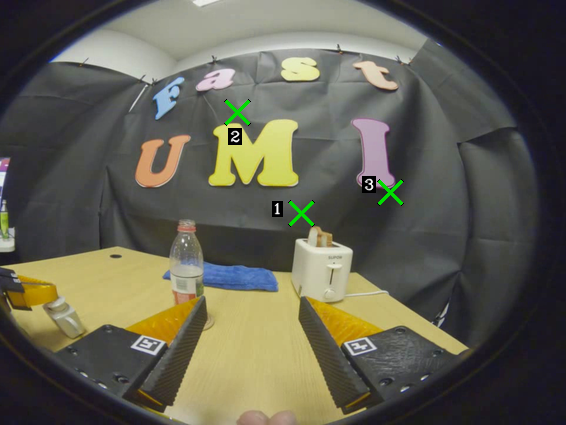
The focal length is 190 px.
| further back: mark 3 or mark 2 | Mark 2 |
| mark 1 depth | 671 millimetres |
